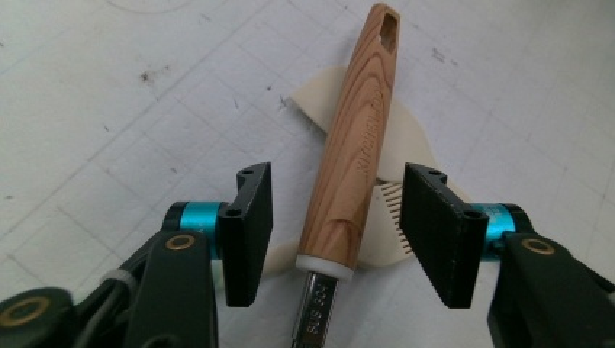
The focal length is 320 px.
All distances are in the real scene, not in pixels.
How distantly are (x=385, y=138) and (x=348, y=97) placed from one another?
0.112 ft

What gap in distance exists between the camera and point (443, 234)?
76 millimetres

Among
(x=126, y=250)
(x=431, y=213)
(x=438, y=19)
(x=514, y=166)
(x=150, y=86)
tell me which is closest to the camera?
(x=431, y=213)

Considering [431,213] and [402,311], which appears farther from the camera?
[402,311]

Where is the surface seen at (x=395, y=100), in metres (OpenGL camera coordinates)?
(0.043, 0.036, -0.155)

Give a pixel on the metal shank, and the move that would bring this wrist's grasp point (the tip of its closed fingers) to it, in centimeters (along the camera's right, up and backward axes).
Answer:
(312,311), offset (-0.8, -3.0, 2.9)

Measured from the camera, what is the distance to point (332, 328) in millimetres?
118

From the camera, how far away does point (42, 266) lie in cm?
10.6

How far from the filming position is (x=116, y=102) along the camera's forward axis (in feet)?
0.42

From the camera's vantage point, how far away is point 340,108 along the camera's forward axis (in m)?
0.12

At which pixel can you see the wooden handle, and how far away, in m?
(356, 137), 0.114 m

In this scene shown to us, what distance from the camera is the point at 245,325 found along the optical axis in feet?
0.37

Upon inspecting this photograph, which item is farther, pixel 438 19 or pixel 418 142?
pixel 438 19

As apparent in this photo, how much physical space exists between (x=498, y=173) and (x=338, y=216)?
0.10 meters

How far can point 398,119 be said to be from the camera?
0.15 meters

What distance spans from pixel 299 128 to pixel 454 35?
111 mm

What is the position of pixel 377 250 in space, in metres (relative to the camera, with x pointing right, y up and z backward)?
(0.028, -0.030, -0.124)

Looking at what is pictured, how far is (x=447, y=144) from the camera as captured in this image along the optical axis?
15.4cm

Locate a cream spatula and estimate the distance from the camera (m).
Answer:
(406, 137), 0.149 m

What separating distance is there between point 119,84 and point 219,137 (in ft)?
0.15
